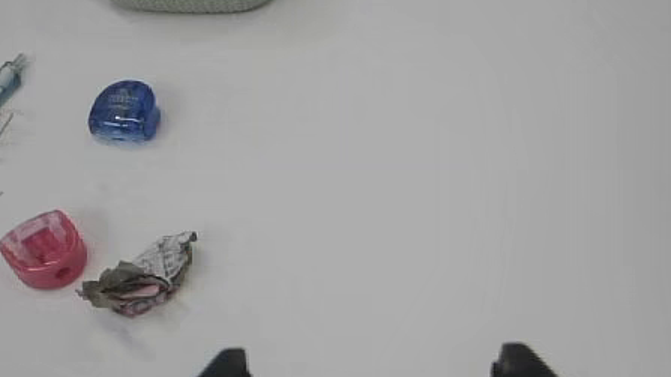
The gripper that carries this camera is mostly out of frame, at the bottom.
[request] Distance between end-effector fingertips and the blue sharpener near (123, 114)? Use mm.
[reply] ~365 mm.
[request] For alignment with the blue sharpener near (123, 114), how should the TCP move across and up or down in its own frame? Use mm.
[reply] 140 mm left, 56 mm down.
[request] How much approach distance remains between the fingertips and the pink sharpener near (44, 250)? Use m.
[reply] ~0.247 m.
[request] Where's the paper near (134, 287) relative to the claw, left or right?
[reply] Left.
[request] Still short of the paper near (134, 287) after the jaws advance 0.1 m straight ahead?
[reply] Yes.
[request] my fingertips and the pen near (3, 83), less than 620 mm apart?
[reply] Yes.
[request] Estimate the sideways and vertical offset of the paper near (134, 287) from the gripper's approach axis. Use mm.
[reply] 112 mm left, 112 mm down.
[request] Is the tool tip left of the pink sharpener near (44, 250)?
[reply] No.
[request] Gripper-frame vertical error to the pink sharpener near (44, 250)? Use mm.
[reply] 103 mm down.
